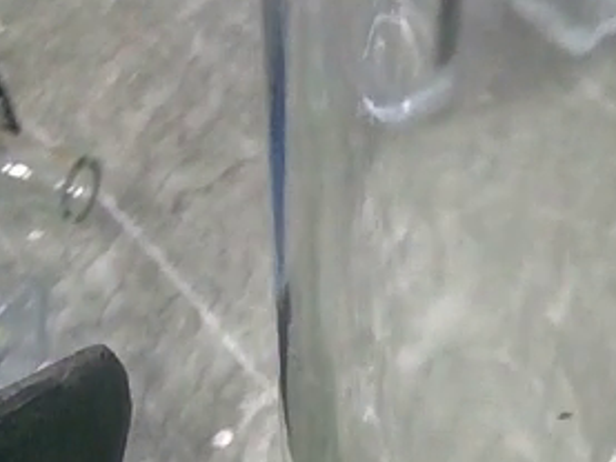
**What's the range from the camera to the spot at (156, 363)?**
The camera is 15.6 inches from the spot at (156, 363).

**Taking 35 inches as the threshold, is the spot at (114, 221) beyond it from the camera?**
no

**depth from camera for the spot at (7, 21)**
20.6 inches.

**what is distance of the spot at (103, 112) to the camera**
19.0 inches, roughly.

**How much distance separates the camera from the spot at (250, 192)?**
17.7 inches.

